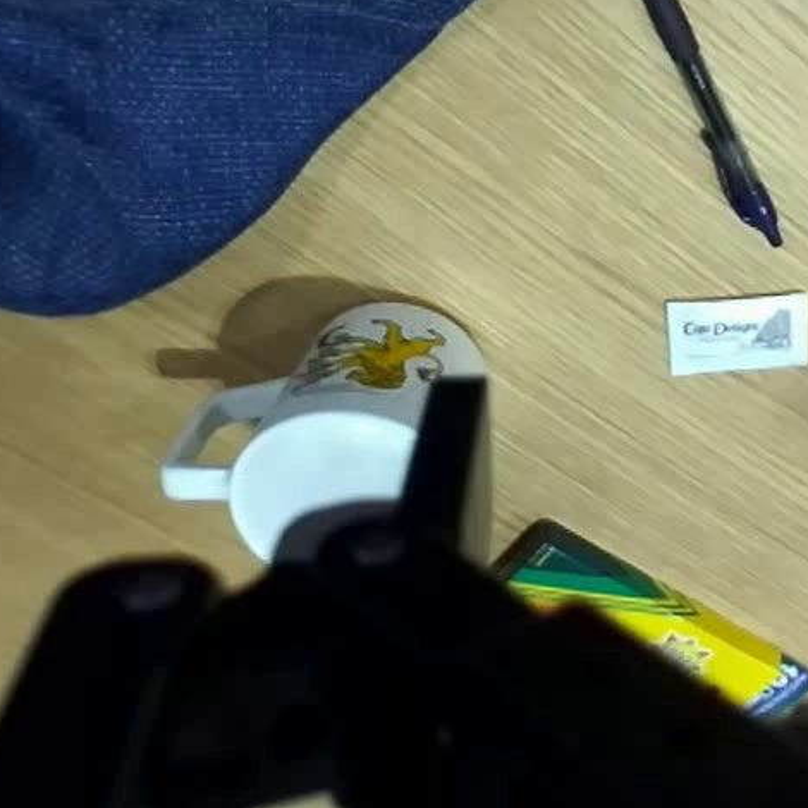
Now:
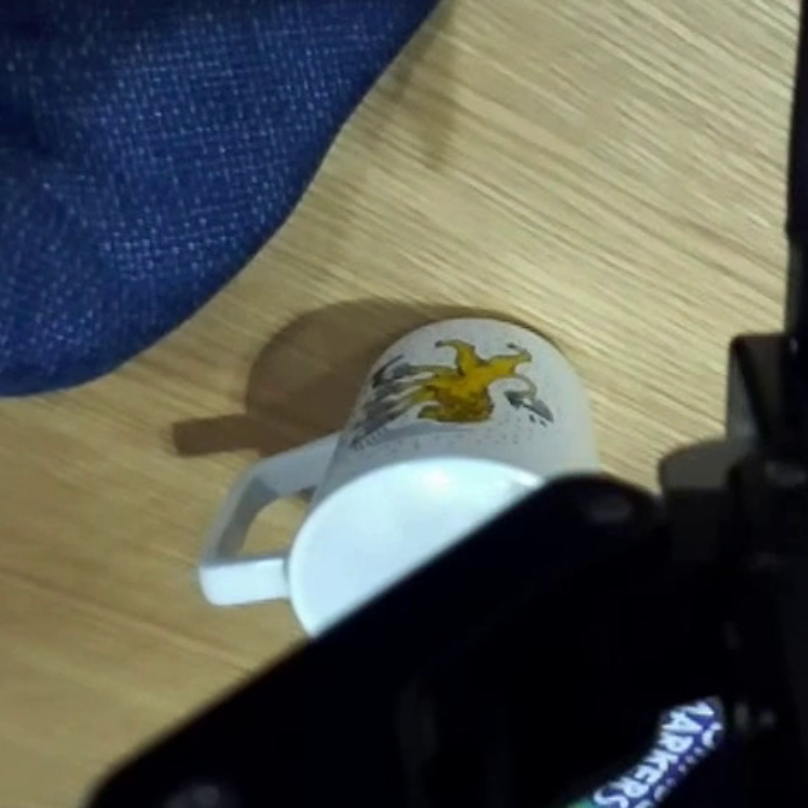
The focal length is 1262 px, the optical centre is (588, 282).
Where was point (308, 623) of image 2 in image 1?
[241, 524]
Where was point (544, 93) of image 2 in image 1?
[483, 140]
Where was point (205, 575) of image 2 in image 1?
[165, 473]
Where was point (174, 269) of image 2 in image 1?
[176, 237]
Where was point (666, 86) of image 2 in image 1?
[578, 149]
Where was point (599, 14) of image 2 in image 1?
[532, 88]
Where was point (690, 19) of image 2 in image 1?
[601, 102]
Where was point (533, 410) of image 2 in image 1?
hidden
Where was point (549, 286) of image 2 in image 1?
[471, 287]
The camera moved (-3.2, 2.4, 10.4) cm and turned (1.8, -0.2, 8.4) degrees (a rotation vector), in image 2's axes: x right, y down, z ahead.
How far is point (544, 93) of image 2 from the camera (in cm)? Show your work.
Same point in image 1: (483, 140)
Lens distortion: small
Without the rotation = (483, 140) rotated by (-1.8, 0.2, -8.4) degrees = (471, 196)
Disparity in y = 196 - 93 = 103 px
Pixels from centre = 196 - 282 = -86 px
Depth = (focal length × move down - pixels from centre × move ahead) / disparity = (1262 × 2.4 - (-86) × 10.4) / 103 = (3028.8 - (-894.4)) / 103 = 3923.2 / 103 = 38.1 cm
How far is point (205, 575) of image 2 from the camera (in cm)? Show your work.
Same point in image 1: (165, 473)
Lens distortion: small
Without the rotation = (165, 473) rotated by (-1.8, 0.2, -8.4) degrees = (203, 573)
Disparity in x = 203 - 205 = -2 px, too small to triangulate
Estimated depth ≈ 37.3 cm
